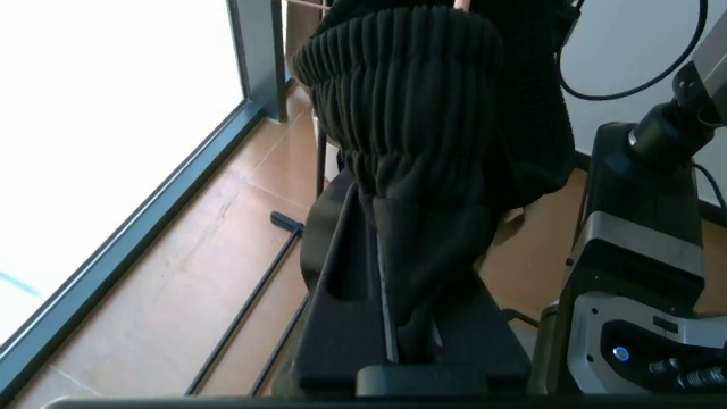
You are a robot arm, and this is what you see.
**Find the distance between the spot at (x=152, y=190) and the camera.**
1.40 meters

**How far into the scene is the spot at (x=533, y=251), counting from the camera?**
1.47 meters

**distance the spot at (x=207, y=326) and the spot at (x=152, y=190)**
0.58 meters

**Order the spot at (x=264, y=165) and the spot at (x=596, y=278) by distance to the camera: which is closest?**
the spot at (x=596, y=278)

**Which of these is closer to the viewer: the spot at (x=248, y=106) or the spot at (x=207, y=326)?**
the spot at (x=207, y=326)

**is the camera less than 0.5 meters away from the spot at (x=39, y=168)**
no

